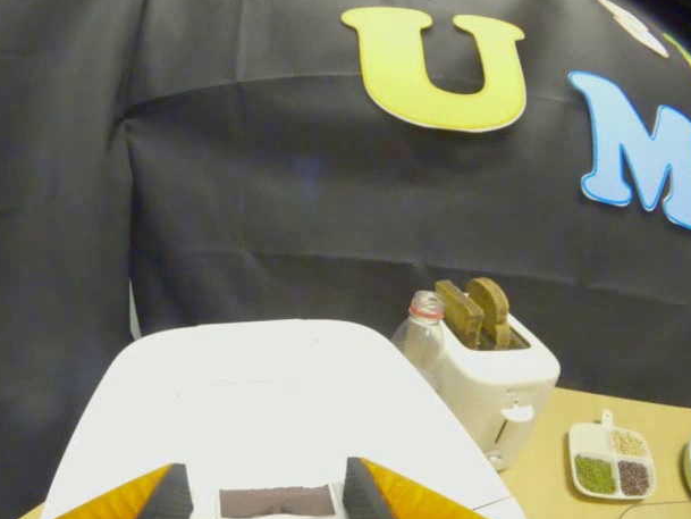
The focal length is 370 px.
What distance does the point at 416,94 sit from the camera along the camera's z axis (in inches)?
23.23

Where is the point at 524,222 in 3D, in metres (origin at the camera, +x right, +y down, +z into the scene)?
(0.325, -0.088, 0.597)

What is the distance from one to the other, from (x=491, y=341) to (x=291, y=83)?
1.986 ft

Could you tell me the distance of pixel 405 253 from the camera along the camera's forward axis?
0.654 metres

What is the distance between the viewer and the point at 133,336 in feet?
2.510

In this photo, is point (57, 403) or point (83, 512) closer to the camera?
point (83, 512)

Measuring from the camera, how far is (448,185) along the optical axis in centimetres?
61.8

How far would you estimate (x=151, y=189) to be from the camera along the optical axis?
0.721 meters

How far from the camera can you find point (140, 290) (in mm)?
763

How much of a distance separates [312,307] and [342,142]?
36.2cm

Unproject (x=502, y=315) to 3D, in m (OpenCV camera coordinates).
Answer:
(0.176, 0.061, 0.373)

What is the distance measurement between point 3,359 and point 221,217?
542 mm

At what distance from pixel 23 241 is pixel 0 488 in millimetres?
582

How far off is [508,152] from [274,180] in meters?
0.440

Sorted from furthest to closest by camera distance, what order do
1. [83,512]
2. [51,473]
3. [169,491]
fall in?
[51,473]
[169,491]
[83,512]

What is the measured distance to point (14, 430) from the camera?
393 millimetres

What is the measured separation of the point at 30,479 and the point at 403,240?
942mm

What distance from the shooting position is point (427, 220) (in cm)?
63.7

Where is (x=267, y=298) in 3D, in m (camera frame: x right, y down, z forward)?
(-0.158, 0.088, 0.720)

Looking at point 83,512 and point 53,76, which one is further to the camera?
point 53,76

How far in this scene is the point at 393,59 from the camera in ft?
1.900

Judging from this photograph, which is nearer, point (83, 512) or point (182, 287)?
point (83, 512)

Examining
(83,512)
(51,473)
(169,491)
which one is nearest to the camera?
(83,512)
